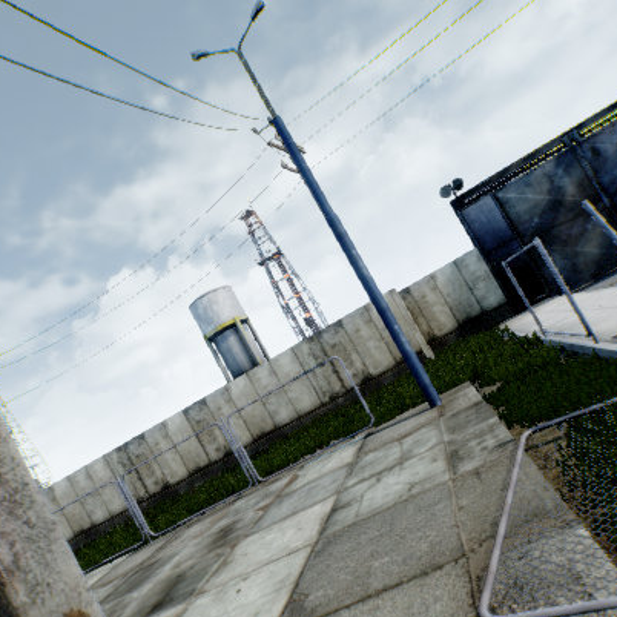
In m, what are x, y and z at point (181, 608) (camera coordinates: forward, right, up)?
(6.44, -1.76, -4.20)

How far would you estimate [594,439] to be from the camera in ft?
16.6

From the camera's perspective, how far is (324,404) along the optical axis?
21.2 metres

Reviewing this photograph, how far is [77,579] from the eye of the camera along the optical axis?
1930 mm

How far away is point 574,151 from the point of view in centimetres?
2246

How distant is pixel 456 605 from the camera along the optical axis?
3.31 metres

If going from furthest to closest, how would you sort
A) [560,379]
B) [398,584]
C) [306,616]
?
[560,379]
[306,616]
[398,584]

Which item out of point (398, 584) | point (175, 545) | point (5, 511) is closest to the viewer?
point (5, 511)

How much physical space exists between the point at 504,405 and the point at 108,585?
9.73 m

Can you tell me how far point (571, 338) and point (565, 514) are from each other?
7.76 m

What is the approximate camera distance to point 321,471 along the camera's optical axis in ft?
35.1

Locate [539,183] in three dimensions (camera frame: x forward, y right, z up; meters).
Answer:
(22.72, 10.38, 5.45)

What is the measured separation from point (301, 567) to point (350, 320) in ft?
51.6

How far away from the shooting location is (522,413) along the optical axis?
23.4ft

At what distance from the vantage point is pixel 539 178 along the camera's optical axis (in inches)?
895

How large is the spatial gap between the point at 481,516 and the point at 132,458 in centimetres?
2194

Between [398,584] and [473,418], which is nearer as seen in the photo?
[398,584]

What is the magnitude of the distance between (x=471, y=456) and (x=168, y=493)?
19.9 m

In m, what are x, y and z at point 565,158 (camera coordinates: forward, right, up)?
(22.54, 11.40, 6.46)

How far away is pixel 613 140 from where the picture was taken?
72.6 ft

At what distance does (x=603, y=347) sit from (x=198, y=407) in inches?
703

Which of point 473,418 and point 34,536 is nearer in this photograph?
point 34,536

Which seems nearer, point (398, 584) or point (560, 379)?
point (398, 584)
